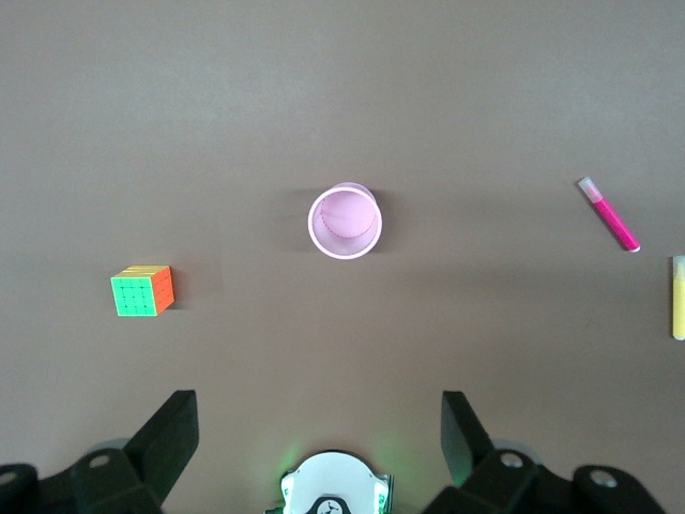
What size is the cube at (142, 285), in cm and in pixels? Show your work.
Actual size: about 7.5 cm
Edges: (142, 266), (142, 316)
Apparent size = 316 - 266 = 50 px
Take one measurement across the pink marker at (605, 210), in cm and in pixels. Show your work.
Actual size: about 13.0 cm
Edges: (582, 179), (636, 251)
Apparent size = sqrt((636 - 582)^2 + (251 - 179)^2) = 90 px
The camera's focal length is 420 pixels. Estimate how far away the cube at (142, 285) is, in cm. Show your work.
Distance = focal length * actual size / apparent size = 420 * 7.5 / 50 = 63.0 cm
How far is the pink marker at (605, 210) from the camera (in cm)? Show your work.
Distance = focal length * actual size / apparent size = 420 * 13.0 / 90 = 60.7 cm
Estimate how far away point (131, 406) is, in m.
0.71
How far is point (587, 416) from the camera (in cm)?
66.3
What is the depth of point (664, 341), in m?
0.62
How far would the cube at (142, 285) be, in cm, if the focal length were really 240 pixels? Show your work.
Distance = focal length * actual size / apparent size = 240 * 7.5 / 50 = 36.0 cm
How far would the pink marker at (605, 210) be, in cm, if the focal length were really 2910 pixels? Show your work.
Distance = focal length * actual size / apparent size = 2910 * 13.0 / 90 = 420.3 cm
